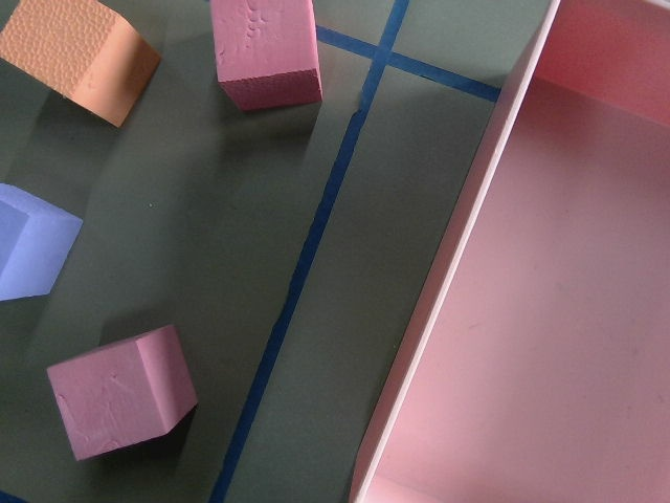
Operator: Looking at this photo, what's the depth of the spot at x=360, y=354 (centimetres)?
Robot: ~34.0cm
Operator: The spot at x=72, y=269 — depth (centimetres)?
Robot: ~34.9cm
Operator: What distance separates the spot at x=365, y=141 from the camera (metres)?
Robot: ~0.341m
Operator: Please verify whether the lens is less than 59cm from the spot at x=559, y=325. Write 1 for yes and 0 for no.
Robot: 1
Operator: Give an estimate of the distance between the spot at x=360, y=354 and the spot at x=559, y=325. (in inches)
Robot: ~5.5in
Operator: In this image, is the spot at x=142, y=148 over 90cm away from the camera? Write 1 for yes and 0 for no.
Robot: 0
